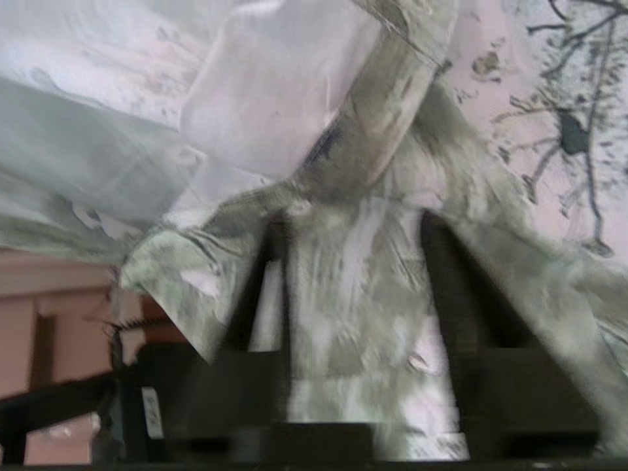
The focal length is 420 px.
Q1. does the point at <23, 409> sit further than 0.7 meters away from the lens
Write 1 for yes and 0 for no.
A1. 0

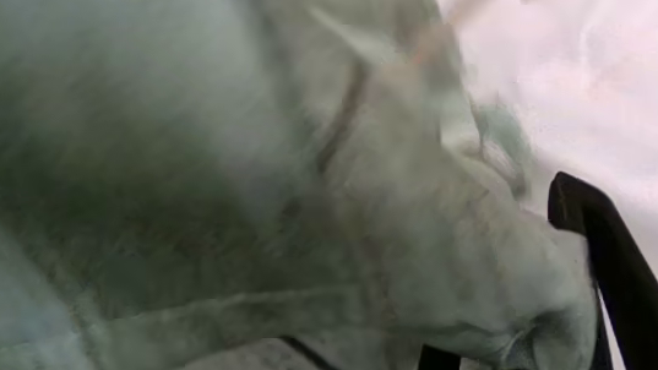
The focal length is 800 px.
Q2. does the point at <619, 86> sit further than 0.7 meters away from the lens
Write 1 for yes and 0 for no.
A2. 0

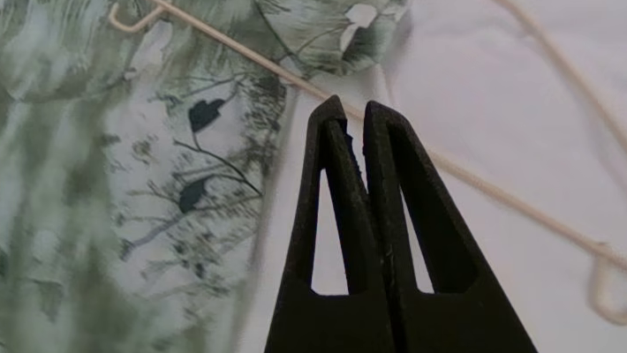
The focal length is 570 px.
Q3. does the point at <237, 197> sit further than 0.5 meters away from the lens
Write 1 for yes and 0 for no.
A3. 0

